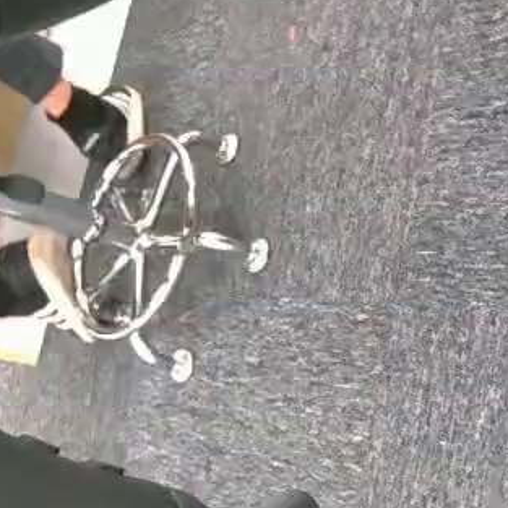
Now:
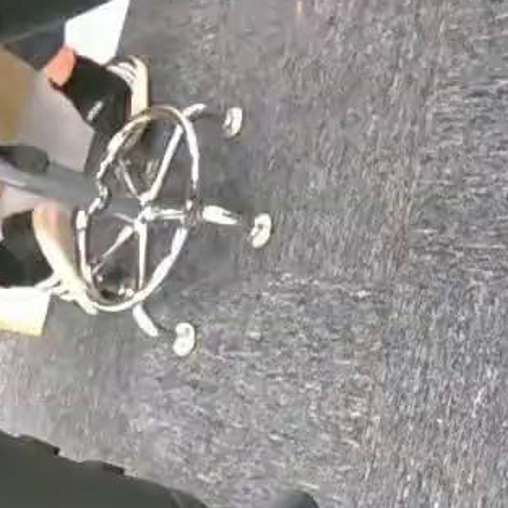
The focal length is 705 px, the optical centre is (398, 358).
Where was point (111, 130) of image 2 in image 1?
[106, 159]
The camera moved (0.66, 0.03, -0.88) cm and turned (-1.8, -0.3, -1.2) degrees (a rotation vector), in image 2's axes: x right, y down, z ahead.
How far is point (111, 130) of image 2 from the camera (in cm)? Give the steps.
In image 1: (106, 159)
Lens distortion: small
With the camera's turn undone = (106, 159) rotated by (1.8, 0.3, 1.2) degrees = (112, 129)
Shift in x = 112 − 111 = 1 px, too small to triangulate
Depth by eye ≈ 154.0 cm
